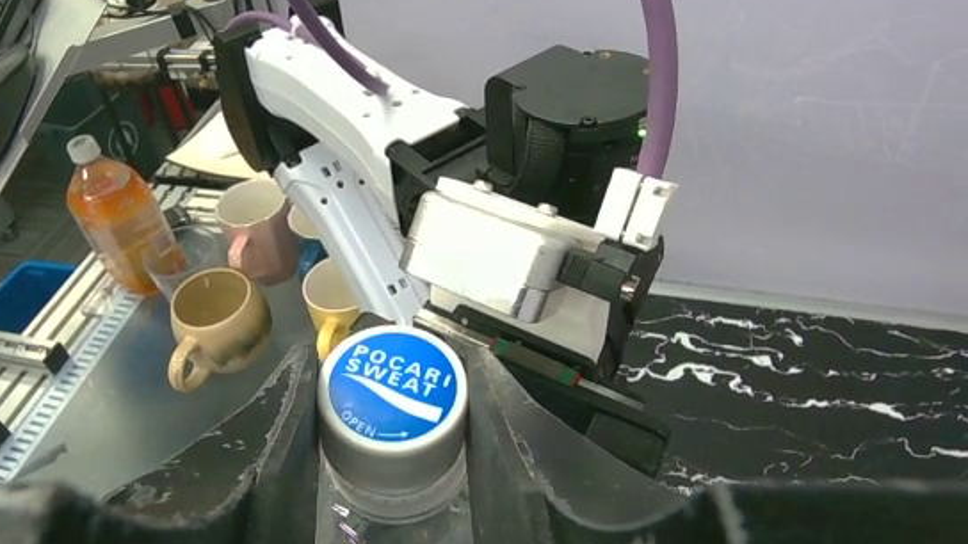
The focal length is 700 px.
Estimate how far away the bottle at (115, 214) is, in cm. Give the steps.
Real size ≈ 8.8 cm
Edge pixels: (85, 232), (152, 193)
Size in the image = √((152 - 85)² + (232 - 193)²) = 78 px
Distance from the camera = focal length × real size / size in the image = 700 × 8.8 / 78 = 79.0 cm
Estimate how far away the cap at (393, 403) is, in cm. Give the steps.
Real size ≈ 3.5 cm
Edge pixels: (393, 326), (393, 518)
Size in the image = 518 - 326 = 192 px
Distance from the camera = focal length × real size / size in the image = 700 × 3.5 / 192 = 12.8 cm
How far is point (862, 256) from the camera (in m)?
0.732
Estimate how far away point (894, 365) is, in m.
0.669
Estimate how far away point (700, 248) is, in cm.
78.9
